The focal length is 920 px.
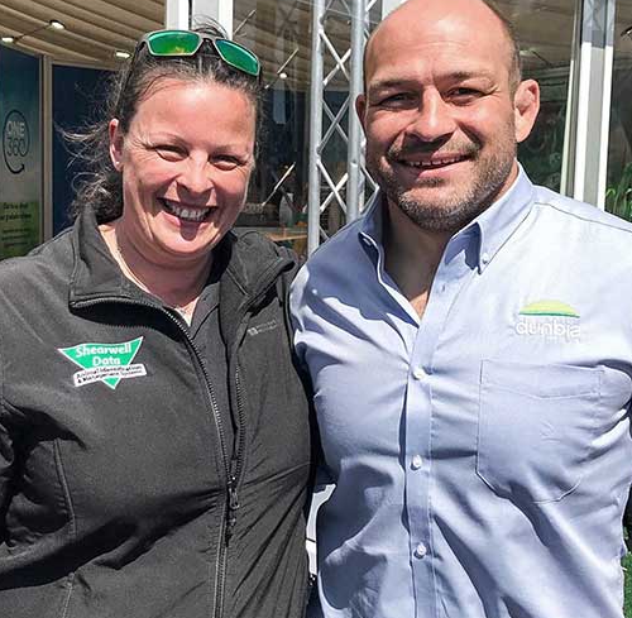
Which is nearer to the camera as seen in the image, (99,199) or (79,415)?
(79,415)

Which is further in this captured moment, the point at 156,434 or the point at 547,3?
the point at 547,3

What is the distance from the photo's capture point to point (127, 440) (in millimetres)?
1379

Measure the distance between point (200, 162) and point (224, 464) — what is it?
489mm

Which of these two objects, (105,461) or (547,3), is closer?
(105,461)

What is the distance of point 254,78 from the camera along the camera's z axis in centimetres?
161

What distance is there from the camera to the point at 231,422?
4.75ft

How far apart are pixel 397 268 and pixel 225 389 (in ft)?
1.22

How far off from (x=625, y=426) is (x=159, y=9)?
28.9ft

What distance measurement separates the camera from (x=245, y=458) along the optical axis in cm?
145

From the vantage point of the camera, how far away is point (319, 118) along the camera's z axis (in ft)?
12.9

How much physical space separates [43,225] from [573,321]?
7140 millimetres

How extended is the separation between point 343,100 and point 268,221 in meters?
0.60

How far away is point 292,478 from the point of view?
153 cm

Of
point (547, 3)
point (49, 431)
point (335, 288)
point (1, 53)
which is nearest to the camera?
point (49, 431)

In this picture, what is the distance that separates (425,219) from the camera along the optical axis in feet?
4.88

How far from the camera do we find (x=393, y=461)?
1.46m

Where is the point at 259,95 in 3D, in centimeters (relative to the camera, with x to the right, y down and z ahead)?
(-10, -38, 164)

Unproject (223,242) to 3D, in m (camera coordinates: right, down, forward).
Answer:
(-0.17, -0.12, 1.68)

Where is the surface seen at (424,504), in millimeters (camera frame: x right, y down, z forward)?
(169, 306, 1429)

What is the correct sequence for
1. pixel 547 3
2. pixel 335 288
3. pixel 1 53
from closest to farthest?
1. pixel 335 288
2. pixel 547 3
3. pixel 1 53

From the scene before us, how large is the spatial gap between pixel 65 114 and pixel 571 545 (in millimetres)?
7415

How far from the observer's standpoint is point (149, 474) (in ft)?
4.52
